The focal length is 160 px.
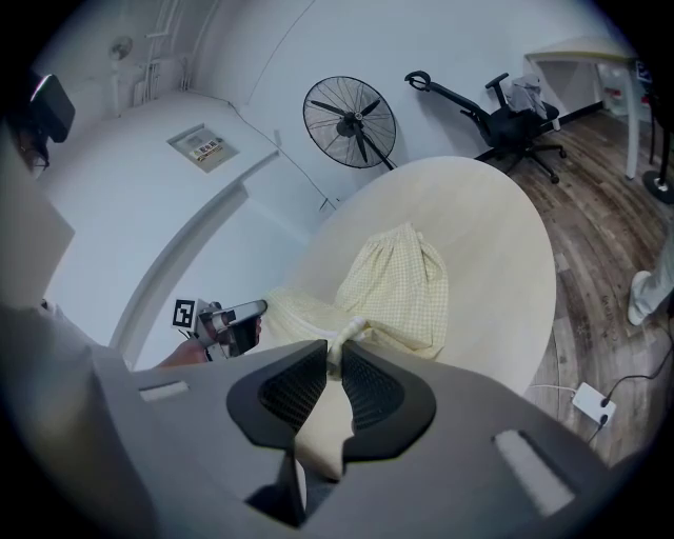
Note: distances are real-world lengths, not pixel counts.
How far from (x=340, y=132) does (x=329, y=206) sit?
2.730ft

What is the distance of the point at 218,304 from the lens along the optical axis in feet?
0.976

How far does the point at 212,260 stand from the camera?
3.216 ft

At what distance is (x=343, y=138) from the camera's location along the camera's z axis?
42.58 inches

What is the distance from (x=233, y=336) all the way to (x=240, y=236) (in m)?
1.127

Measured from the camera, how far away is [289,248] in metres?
1.435

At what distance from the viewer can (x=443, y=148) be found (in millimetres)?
1137

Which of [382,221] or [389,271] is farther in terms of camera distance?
[382,221]

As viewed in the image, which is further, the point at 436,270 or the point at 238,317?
the point at 238,317

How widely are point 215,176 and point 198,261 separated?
67.7cm

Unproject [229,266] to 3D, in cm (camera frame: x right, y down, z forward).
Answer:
(-81.2, 2.2, 105.2)

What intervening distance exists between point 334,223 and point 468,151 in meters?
1.523

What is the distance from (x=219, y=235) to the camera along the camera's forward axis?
105.6cm

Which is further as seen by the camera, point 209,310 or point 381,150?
point 381,150

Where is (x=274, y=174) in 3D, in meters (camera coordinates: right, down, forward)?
(-0.647, -0.903, 1.425)

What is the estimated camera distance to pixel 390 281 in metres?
0.281

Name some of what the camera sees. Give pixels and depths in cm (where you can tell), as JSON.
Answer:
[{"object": "standing fan", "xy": [350, 121], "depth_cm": 94.9}, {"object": "office chair", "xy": [516, 121]}]

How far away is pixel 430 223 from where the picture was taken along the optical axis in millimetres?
294
